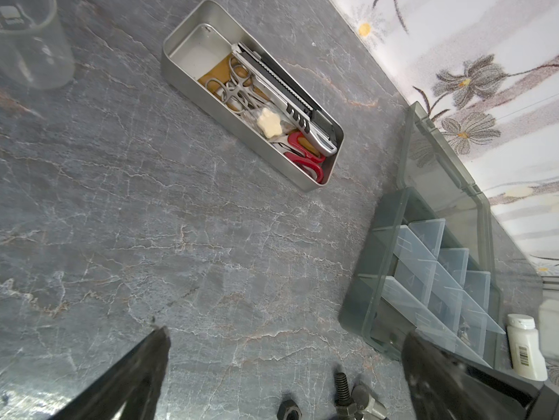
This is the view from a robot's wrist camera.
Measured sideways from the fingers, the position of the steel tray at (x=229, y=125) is 5.4 centimeters left.
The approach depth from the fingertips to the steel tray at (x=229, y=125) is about 18.2 centimeters.
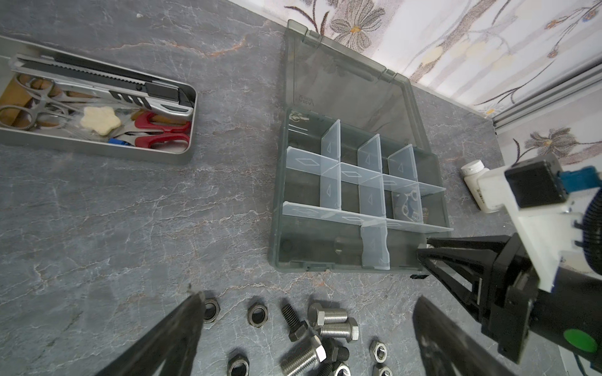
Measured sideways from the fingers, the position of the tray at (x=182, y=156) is 13.6 centimeters left.
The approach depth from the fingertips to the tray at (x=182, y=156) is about 15.8 centimeters.
